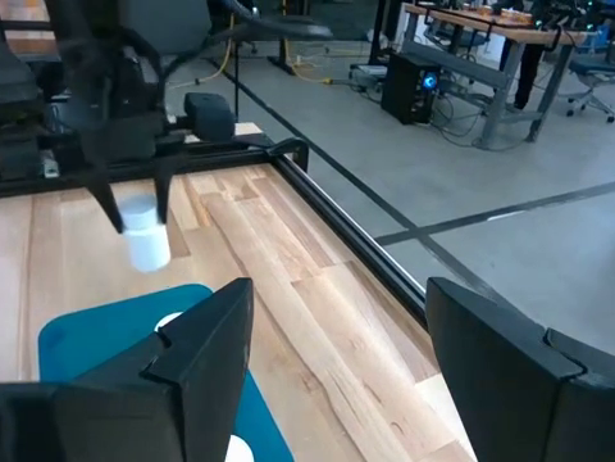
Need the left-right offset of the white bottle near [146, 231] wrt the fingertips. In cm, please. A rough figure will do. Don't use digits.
sixteen centimetres left
